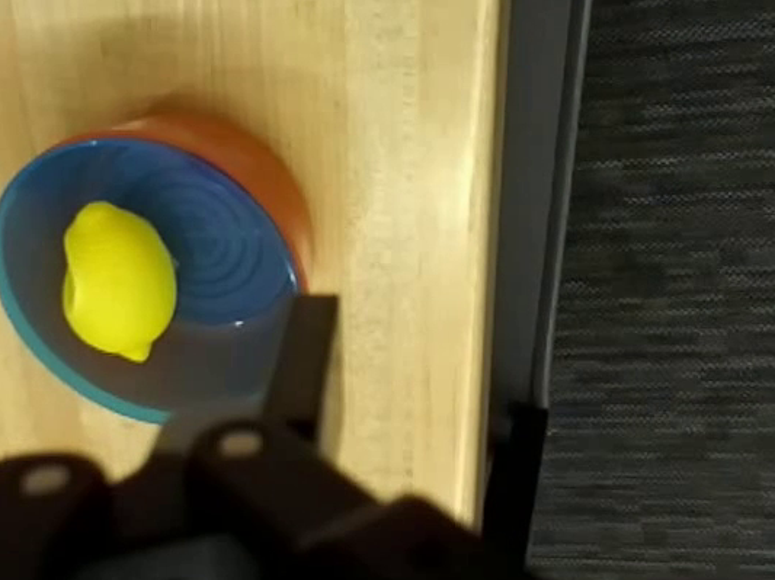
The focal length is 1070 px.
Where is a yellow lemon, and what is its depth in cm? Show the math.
Pixel: (118, 279)
Edge pixels: (117, 353), (121, 209)
Span in pixels = sqrt((121 - 117)^2 + (353 - 209)^2) = 144 px
True span: about 5.3 cm
Depth = focal length * true span / span in pixels = 1070 * 5.3 / 144 = 39.4 cm
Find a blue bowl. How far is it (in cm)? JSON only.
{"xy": [208, 364], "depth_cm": 40.1}
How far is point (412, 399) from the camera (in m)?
0.444
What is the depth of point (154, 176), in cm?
37.7
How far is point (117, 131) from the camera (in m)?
0.353
